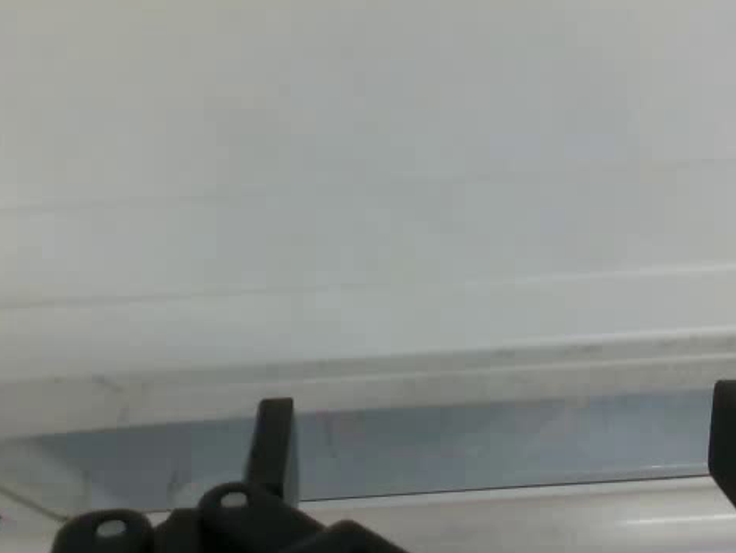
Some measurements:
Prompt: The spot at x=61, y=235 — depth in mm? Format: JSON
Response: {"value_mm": 266}

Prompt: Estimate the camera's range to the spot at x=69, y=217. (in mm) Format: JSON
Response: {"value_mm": 266}

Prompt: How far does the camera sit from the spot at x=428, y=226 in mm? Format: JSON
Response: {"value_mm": 271}

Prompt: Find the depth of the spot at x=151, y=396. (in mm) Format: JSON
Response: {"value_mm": 277}

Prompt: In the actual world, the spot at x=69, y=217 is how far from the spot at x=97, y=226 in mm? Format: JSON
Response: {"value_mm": 8}

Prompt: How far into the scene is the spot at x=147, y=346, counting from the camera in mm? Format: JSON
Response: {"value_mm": 263}

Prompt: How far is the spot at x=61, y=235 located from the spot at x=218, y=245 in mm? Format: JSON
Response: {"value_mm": 44}

